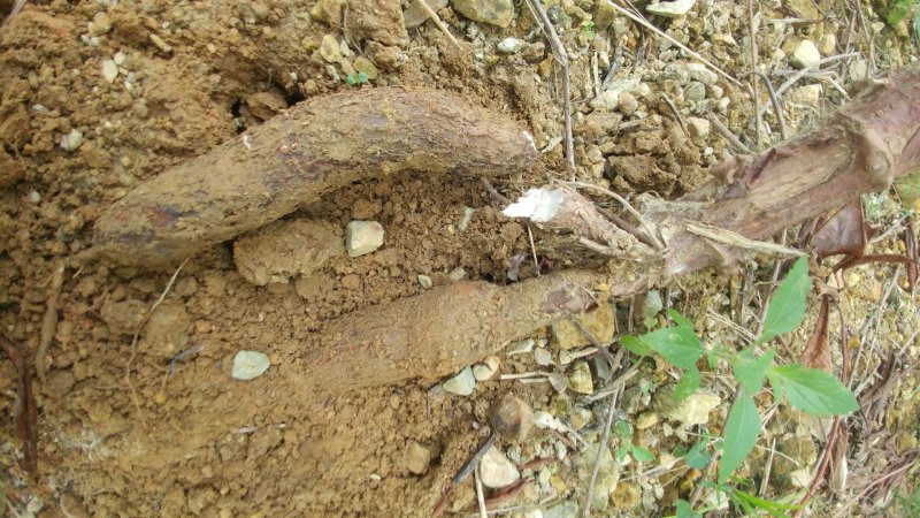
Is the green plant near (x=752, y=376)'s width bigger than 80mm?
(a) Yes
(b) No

a

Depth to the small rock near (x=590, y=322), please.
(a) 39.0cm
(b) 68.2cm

a

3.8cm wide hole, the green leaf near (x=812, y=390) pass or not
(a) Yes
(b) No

a

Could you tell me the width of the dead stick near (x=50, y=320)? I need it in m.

0.007m

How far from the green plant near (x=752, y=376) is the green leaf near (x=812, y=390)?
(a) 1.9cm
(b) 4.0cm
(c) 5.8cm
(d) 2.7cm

b

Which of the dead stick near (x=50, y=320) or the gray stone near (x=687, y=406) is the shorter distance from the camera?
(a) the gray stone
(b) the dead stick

b

